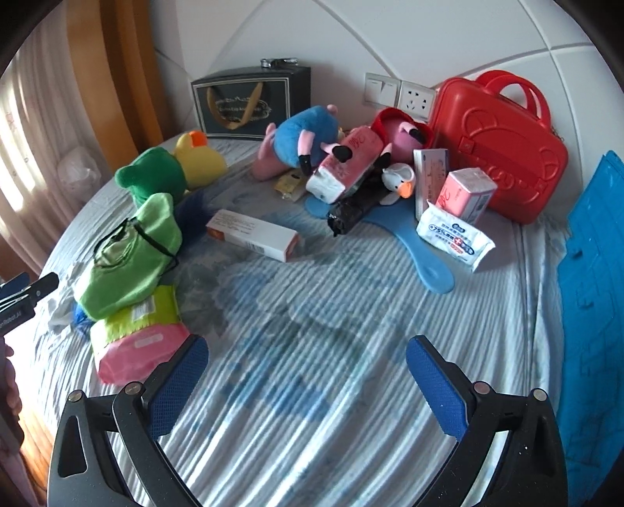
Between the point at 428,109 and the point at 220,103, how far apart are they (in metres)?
0.488

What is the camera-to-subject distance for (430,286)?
0.289 m

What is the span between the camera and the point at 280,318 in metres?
0.282

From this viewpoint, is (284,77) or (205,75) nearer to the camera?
(284,77)

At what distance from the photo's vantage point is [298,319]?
0.922 feet

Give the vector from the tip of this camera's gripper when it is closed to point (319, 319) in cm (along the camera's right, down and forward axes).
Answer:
(1.3, 2.8, 15.2)

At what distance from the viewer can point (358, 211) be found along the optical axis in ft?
1.102

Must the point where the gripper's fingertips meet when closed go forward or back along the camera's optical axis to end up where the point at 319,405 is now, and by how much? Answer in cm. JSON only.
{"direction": "forward", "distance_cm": 9.5}

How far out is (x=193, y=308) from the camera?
0.286 metres

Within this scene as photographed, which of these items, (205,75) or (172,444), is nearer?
(172,444)

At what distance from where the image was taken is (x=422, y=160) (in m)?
0.310

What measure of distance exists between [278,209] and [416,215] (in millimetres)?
230

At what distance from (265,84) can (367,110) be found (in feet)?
0.813

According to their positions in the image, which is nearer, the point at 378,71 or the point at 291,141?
the point at 291,141

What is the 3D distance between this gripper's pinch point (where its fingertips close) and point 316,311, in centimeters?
16.0

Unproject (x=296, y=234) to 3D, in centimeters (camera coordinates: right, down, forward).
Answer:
(-1.6, -4.2, 32.6)

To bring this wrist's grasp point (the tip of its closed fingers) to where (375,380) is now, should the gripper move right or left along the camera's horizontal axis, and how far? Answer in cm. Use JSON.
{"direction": "right", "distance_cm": 7.5}

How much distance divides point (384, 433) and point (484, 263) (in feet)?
1.001

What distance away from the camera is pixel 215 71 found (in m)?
0.480

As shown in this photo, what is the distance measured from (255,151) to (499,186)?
0.528 m

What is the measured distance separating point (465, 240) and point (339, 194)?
19.5 centimetres

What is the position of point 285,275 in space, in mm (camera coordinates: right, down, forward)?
(-29, 12, 315)

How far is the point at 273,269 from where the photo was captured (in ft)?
1.051

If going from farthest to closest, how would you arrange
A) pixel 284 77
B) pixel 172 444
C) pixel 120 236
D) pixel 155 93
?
pixel 155 93 > pixel 284 77 > pixel 120 236 > pixel 172 444

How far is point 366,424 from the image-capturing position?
210 mm

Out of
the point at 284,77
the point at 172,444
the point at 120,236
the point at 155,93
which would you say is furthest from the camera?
the point at 155,93

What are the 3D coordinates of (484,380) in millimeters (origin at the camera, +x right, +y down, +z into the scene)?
(228, 147, 222)
